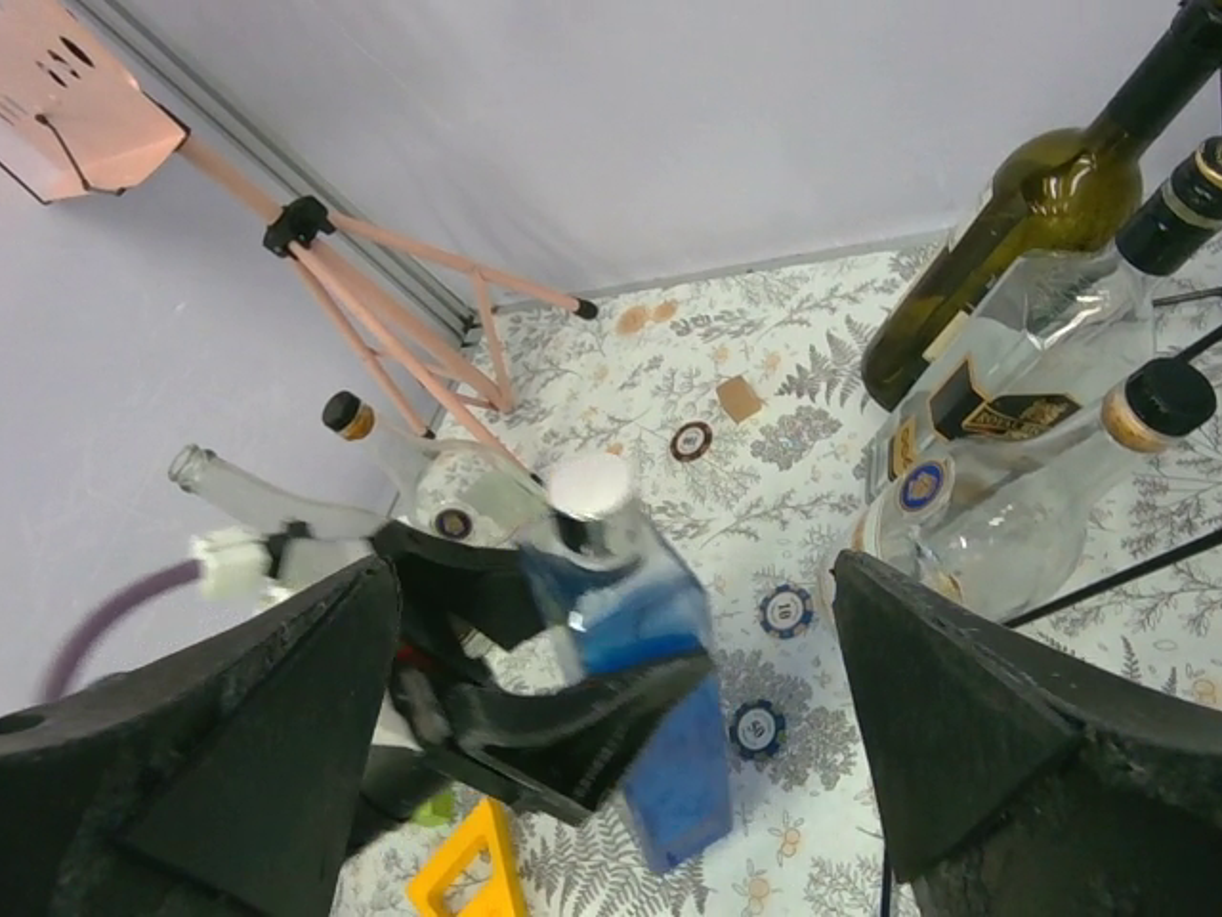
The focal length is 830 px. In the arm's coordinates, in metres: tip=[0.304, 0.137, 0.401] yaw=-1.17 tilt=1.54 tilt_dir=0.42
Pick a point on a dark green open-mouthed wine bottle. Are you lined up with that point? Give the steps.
Dark green open-mouthed wine bottle: at (1068, 186)
Spot straight below the gripper: (1064, 905)
Offset right in the picture ≈ 0.124 m
Offset up in the picture ≈ 0.285 m
Picture right, in the arm's axes = (cos(yaw), sin(yaw)) = (cos(-1.17), sin(-1.17)) = (0.390, -0.921)
Picture up, in the arm's axes = (-sin(yaw), cos(yaw)) = (0.921, 0.390)
Move = offset right * picture right + offset up * picture up = 0.124 * (0.390, -0.921) + 0.285 * (0.921, 0.390) = (0.311, -0.003) m
Goal = tip + move = (0.304, 0.137) + (0.311, -0.003) = (0.615, 0.134) m
Length of the move = sqrt(0.311^2 + (-0.003)^2) = 0.311 m
Lined up (within 0.02 m)? 0.311 >= 0.02, so no
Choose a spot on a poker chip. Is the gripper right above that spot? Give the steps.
Poker chip: at (755, 725)
Spot straight below the gripper: (1064, 905)
Offset right in the picture ≈ -0.156 m
Offset up in the picture ≈ 0.124 m
Picture right, in the arm's axes = (cos(yaw), sin(yaw)) = (cos(-1.17), sin(-1.17)) = (0.390, -0.921)
Picture up, in the arm's axes = (-sin(yaw), cos(yaw)) = (0.921, 0.390)
Move = offset right * picture right + offset up * picture up = -0.156 * (0.390, -0.921) + 0.124 * (0.921, 0.390) = (0.053, 0.192) m
Goal = tip + move = (0.304, 0.137) + (0.053, 0.192) = (0.357, 0.329) m
Length of the move = sqrt(0.053^2 + 0.192^2) = 0.199 m
Lined up (within 0.02 m)? 0.199 >= 0.02, so no
